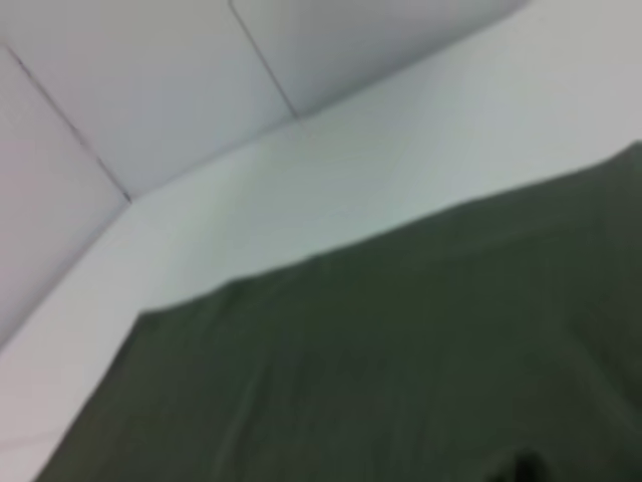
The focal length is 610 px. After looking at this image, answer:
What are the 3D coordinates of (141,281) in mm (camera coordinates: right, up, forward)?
(-244, -52, 804)

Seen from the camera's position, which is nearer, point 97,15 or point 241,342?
point 241,342

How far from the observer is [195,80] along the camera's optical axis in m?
0.988

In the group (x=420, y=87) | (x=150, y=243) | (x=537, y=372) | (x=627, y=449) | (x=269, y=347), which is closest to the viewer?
(x=627, y=449)

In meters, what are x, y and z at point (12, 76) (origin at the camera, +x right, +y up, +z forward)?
(-0.531, 0.279, 1.035)

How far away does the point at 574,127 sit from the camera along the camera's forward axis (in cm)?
49.9

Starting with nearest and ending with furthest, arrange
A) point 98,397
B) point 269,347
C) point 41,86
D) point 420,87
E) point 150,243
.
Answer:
point 269,347
point 98,397
point 420,87
point 150,243
point 41,86

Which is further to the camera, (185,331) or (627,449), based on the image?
(185,331)

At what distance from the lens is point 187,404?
0.492 m

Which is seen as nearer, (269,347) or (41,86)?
(269,347)

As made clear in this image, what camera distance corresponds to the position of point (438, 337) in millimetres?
383

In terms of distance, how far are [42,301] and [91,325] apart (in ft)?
0.955

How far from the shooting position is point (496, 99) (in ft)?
2.071

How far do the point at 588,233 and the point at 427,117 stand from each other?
1.134 ft

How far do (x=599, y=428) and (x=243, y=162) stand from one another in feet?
2.624

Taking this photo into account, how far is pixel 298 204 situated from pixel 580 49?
1.104 feet

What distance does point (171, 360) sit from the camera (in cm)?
56.9

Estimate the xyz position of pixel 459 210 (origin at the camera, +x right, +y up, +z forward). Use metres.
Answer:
(0.108, 0.026, 0.493)

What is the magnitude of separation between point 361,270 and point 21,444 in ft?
1.279

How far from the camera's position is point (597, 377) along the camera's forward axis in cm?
29.6

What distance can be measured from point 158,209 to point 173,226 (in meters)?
0.146

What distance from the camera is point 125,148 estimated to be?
1114 millimetres

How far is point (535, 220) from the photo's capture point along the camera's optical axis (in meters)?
0.426
